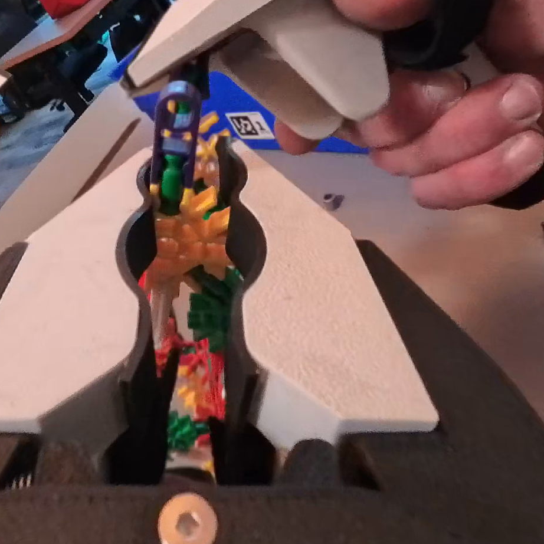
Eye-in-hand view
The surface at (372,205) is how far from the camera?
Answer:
Estimated at 12.6 inches.
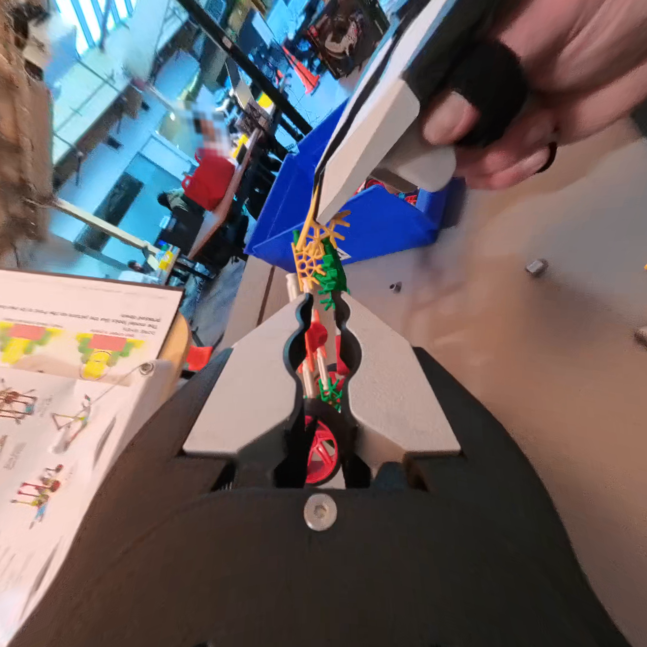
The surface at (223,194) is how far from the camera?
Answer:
Estimated at 93.0 inches.
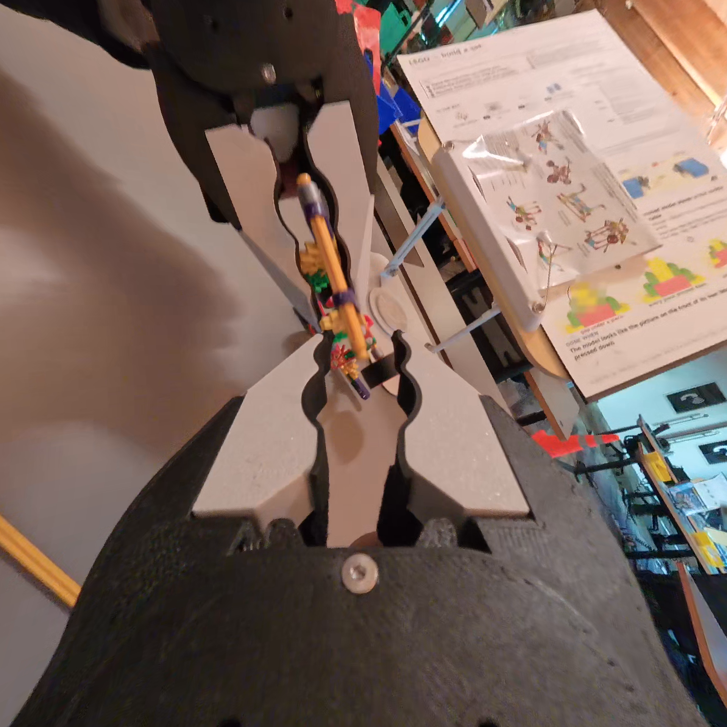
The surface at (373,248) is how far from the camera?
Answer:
Estimated at 19.8 inches.
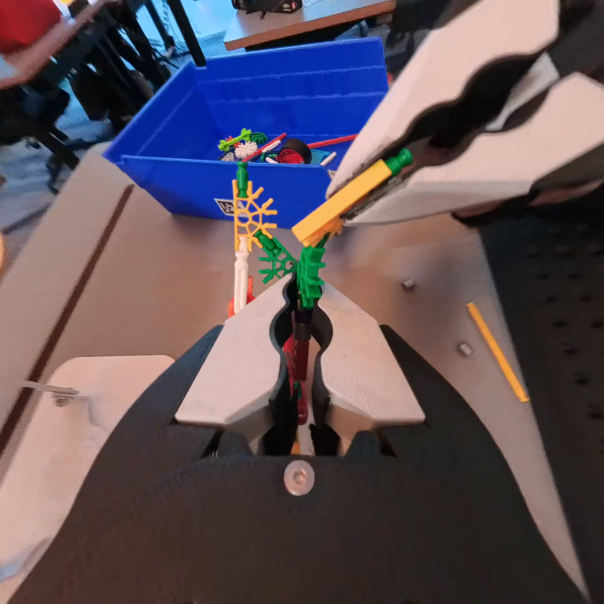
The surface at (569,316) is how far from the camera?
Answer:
Estimated at 7.8 inches.
